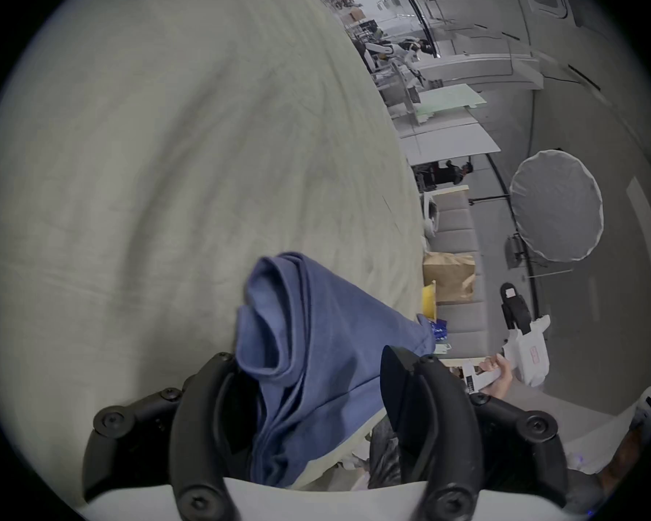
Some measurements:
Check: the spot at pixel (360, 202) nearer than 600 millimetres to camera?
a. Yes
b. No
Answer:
a.
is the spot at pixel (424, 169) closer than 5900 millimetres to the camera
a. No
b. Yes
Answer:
b.
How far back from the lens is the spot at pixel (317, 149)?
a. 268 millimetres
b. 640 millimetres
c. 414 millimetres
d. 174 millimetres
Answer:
d.
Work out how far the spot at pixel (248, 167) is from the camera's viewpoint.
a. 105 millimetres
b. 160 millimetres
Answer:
a.
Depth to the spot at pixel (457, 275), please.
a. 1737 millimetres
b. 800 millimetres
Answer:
b.
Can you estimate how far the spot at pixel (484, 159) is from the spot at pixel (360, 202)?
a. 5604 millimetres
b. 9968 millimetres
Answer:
b.
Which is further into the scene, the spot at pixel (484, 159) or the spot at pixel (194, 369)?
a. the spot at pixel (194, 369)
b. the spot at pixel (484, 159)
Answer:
b.
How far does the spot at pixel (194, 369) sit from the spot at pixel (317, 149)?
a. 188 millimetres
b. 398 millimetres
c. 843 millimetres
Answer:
a.
